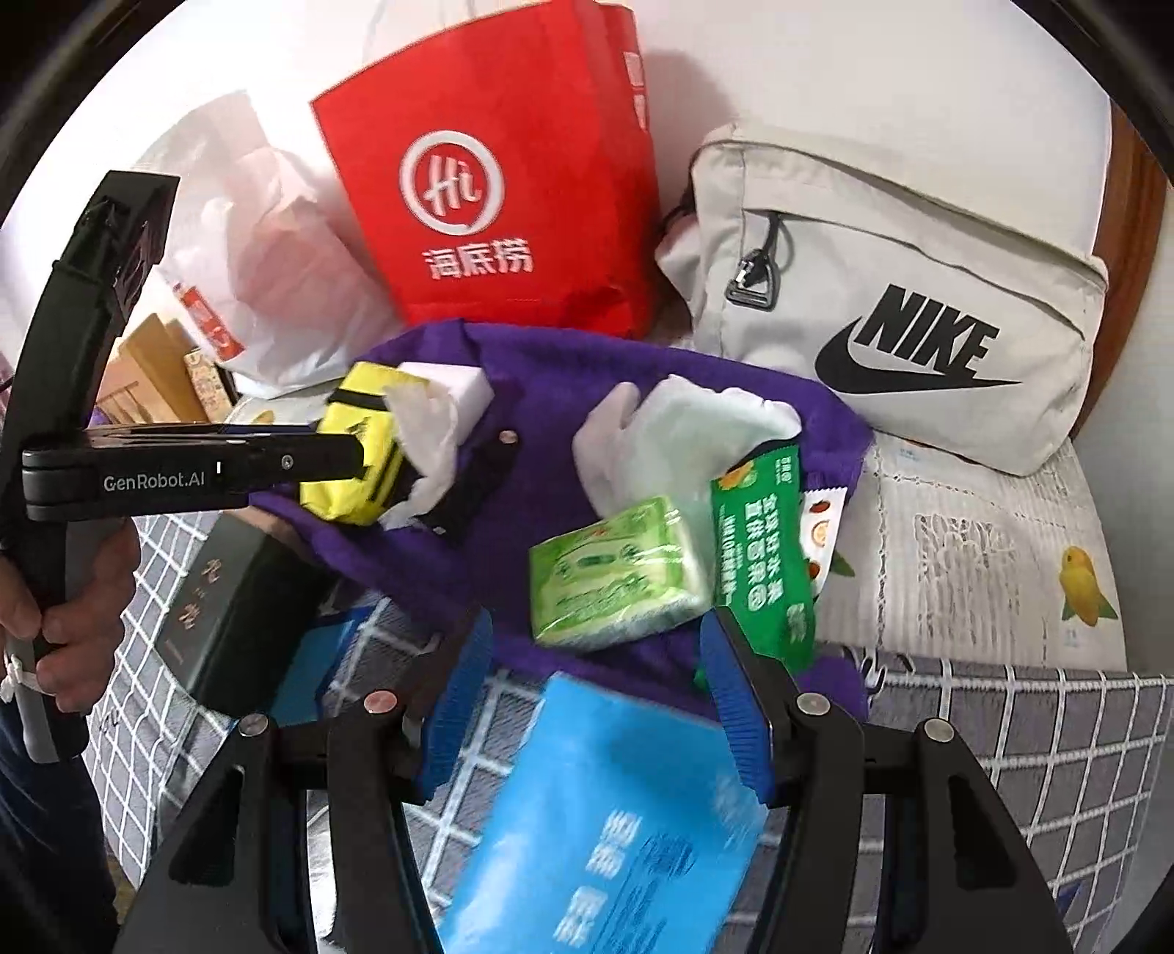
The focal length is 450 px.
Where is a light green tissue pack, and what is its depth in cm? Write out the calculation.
Location: (624, 580)
Endpoints: (531, 612), (696, 551)
Size in the image = sqrt((696 - 531)^2 + (612 - 551)^2) = 176 px
Real size: about 7.6 cm
Distance = focal length * real size / size in the image = 450 * 7.6 / 176 = 19.4 cm
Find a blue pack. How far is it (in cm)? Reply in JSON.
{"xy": [617, 823], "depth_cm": 11.2}
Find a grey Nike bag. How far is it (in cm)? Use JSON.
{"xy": [896, 294], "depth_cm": 19.7}
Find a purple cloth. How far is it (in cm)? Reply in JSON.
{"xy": [558, 412], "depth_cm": 30.2}
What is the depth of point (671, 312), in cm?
35.8
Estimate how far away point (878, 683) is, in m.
0.16
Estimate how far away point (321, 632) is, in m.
0.23
